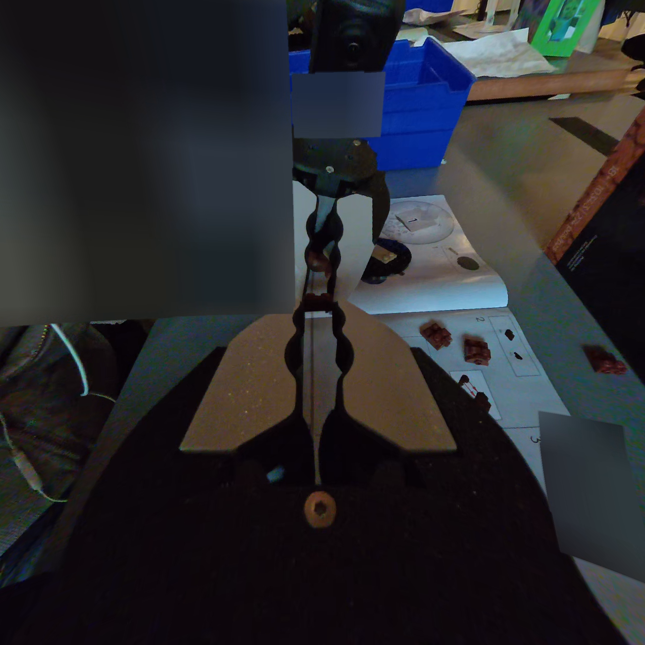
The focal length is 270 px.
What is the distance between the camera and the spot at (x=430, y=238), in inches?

11.8 inches.

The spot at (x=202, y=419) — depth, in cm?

6.9 centimetres.

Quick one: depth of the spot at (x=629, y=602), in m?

0.125 metres.

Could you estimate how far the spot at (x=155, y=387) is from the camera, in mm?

209 millimetres.

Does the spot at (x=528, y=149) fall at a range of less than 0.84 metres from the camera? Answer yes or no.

Yes.

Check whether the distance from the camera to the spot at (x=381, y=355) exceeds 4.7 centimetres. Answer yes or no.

Yes.

